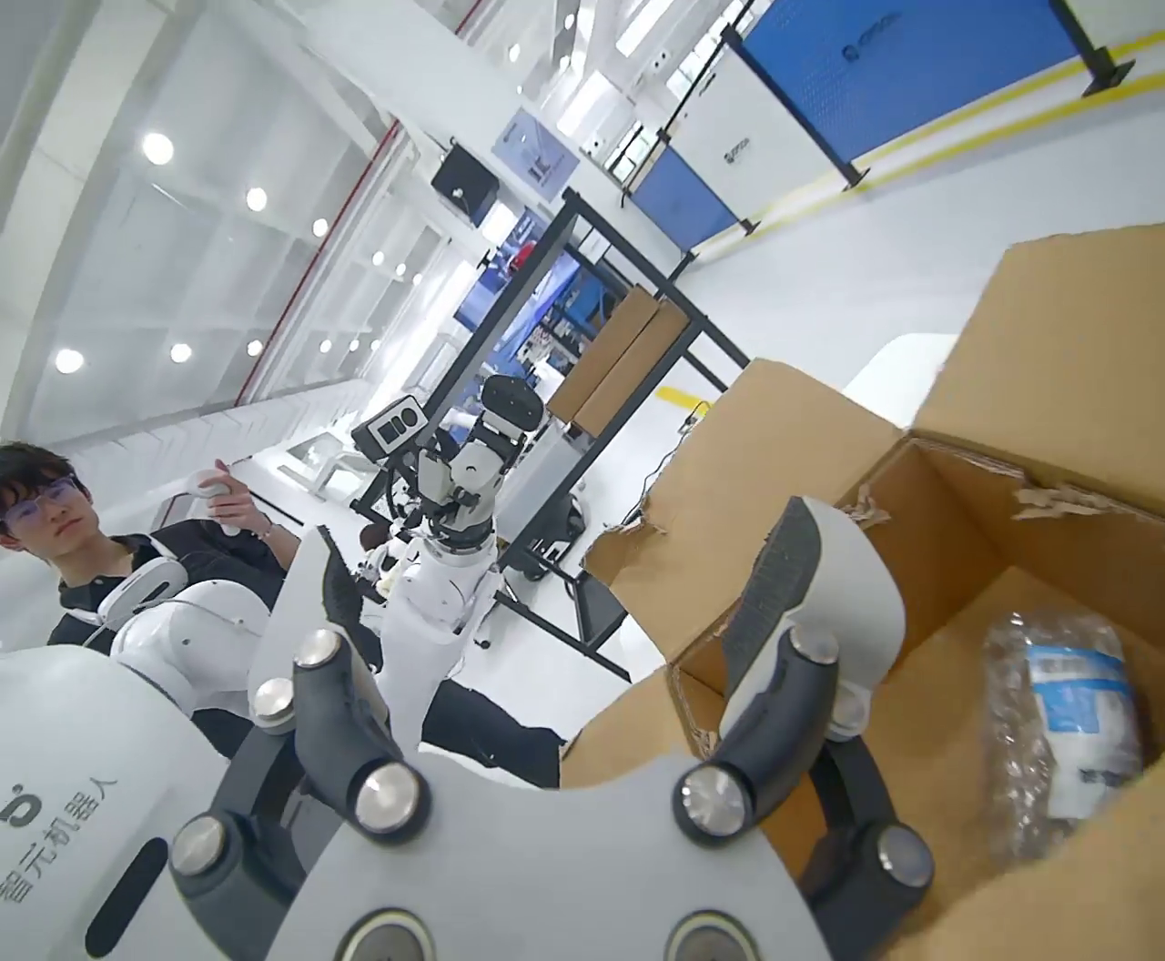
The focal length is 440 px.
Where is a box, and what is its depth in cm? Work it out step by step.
Position in the image: (669, 321)
Opposite edges: (584, 430), (678, 309)
Apparent span = sqrt((678 - 584)**2 + (430 - 309)**2) = 153 px
Actual span ~ 30.3 cm
Depth = focal length * actual span / apparent span = 440 * 30.3 / 153 = 87.1 cm
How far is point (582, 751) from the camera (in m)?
0.348
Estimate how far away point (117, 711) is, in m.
0.273
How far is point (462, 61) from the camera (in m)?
2.784
